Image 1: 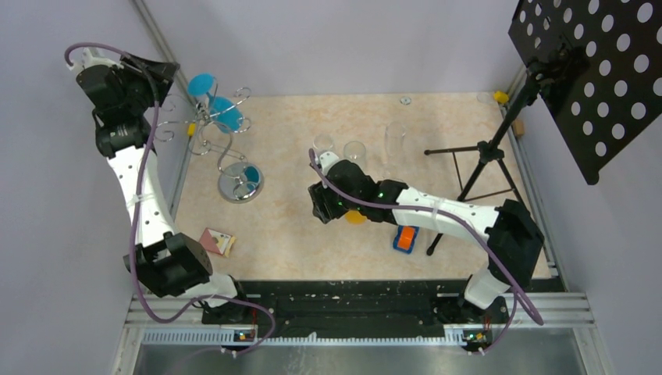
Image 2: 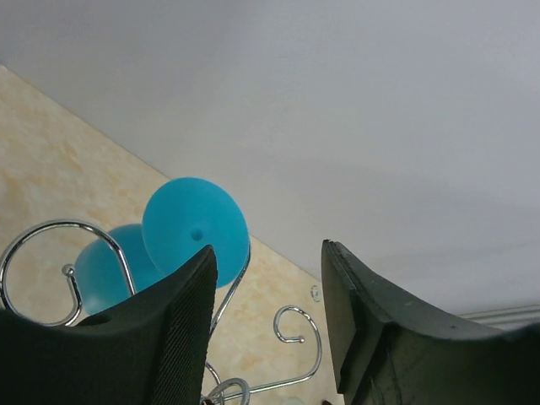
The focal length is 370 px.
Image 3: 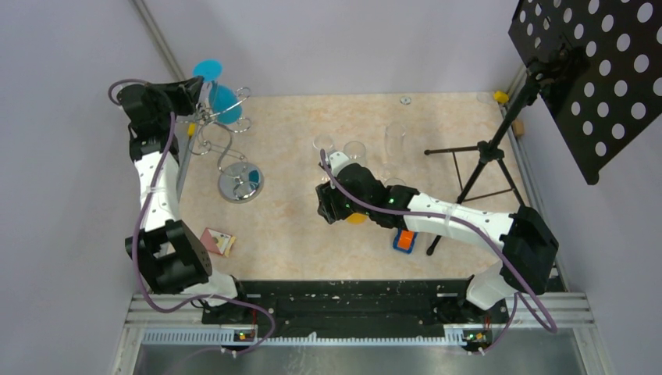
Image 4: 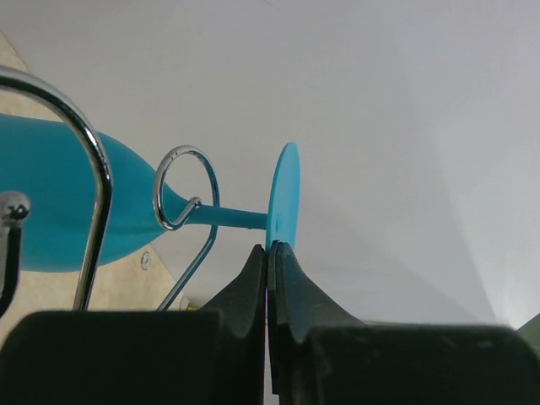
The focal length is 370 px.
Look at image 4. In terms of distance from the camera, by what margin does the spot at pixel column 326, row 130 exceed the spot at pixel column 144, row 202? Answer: ~366 mm.
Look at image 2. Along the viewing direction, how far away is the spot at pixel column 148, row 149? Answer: ~612 mm.
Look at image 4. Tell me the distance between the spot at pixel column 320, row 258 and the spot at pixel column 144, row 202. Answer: ~699 mm.
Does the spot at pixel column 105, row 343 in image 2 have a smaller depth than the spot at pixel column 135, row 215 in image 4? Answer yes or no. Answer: Yes.
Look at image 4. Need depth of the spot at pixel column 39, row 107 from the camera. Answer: ~494 mm.
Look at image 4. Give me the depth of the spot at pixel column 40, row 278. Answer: ~516 mm.
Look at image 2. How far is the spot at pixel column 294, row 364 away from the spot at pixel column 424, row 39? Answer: ~651 mm.
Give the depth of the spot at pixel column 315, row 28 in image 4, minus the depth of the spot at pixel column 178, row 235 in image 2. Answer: 161 mm.
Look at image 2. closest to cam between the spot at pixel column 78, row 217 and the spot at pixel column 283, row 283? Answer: The spot at pixel column 78, row 217.
